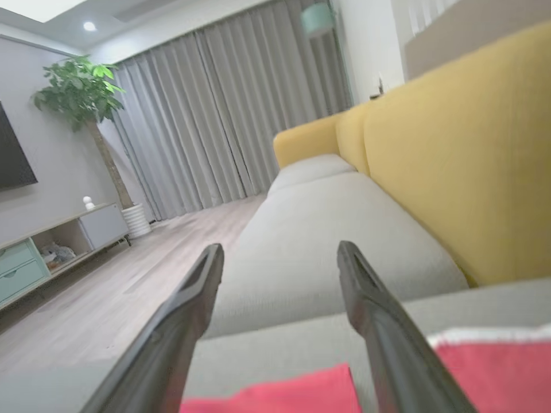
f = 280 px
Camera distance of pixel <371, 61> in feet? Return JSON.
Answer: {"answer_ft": 7.1}
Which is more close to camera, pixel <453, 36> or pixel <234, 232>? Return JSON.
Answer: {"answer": "pixel <453, 36>"}
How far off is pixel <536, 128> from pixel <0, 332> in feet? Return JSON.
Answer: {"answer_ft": 8.5}
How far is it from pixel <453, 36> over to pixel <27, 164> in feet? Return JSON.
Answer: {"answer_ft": 10.0}
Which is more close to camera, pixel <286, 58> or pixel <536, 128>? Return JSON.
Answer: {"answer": "pixel <536, 128>"}
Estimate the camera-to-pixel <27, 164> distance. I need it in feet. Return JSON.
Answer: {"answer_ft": 7.7}
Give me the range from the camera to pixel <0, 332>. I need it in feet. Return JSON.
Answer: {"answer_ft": 5.4}
